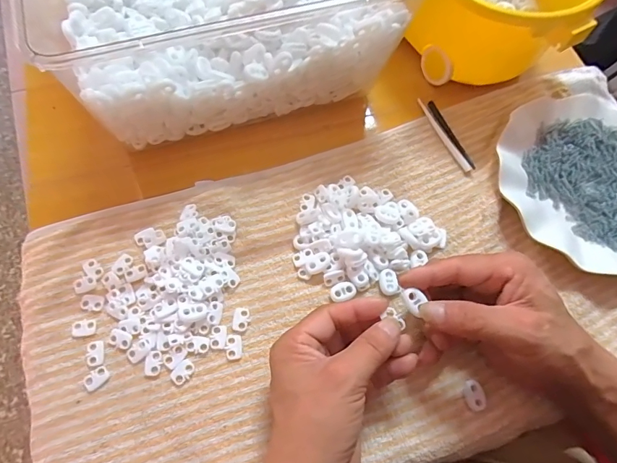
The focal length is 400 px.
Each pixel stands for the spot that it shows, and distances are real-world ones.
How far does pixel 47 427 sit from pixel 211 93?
282 mm

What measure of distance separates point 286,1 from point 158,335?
295 mm

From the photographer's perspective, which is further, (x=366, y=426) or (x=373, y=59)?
(x=373, y=59)

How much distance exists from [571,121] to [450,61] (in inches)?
5.27

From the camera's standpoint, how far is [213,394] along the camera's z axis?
0.304 meters

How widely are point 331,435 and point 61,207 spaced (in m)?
0.320

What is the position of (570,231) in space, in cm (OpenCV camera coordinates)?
(23.7, 0.0, 38.0)

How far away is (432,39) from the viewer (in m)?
0.411

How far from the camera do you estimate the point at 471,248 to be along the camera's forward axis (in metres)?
0.364

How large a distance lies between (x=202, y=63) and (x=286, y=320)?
0.747 feet

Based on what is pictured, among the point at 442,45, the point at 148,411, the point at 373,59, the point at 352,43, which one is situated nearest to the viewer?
the point at 148,411

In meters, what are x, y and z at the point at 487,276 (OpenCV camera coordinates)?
(0.123, 0.031, 0.286)

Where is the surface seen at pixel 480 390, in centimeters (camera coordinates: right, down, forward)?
(13.1, 12.1, 31.6)

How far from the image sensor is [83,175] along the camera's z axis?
15.58 inches

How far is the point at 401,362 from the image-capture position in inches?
11.21

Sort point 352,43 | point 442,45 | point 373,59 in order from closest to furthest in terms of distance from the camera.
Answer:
point 352,43 < point 373,59 < point 442,45

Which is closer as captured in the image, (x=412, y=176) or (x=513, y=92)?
(x=412, y=176)

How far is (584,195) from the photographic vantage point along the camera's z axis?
39.2 centimetres

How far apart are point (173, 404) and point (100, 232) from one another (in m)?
0.159

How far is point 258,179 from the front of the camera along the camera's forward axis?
1.245ft

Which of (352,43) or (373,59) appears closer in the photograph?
(352,43)

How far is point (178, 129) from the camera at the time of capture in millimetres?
361

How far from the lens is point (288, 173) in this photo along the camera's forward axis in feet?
1.268
